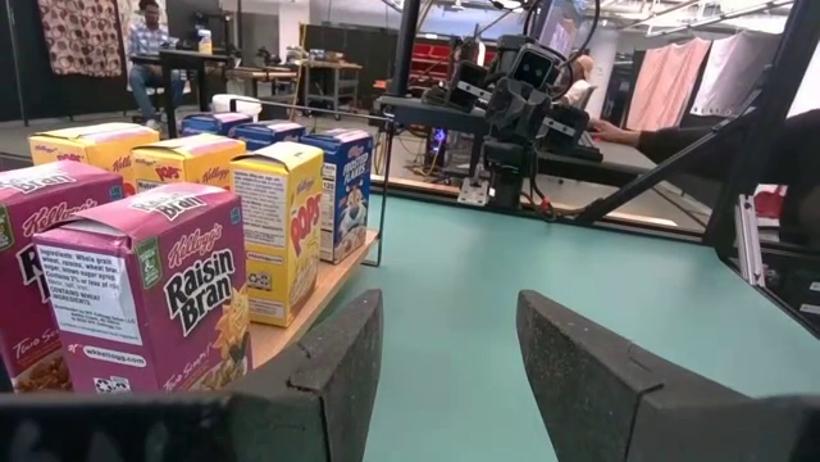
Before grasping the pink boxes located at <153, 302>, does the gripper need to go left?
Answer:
Yep.
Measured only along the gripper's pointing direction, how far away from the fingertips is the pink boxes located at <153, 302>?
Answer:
~45 mm.
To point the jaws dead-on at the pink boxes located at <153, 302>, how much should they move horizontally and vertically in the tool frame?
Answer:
111 mm to the left, 24 mm down.
